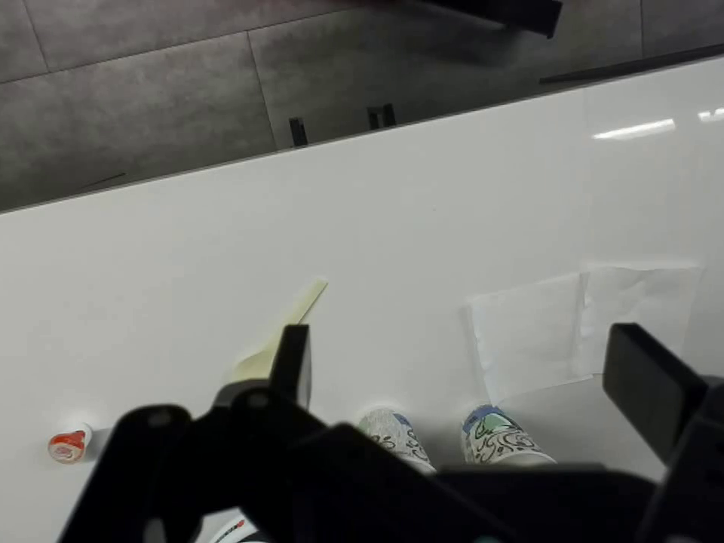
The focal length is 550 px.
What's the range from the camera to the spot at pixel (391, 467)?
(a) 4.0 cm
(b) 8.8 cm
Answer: b
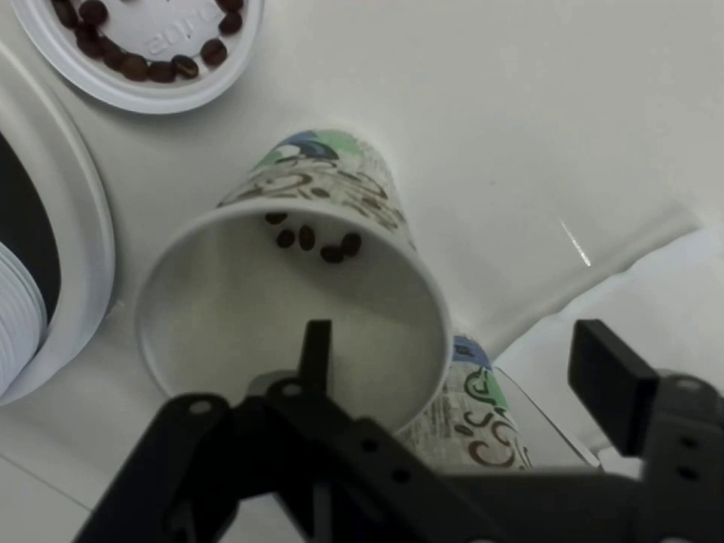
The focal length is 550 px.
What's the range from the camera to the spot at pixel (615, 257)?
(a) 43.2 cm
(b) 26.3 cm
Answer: b
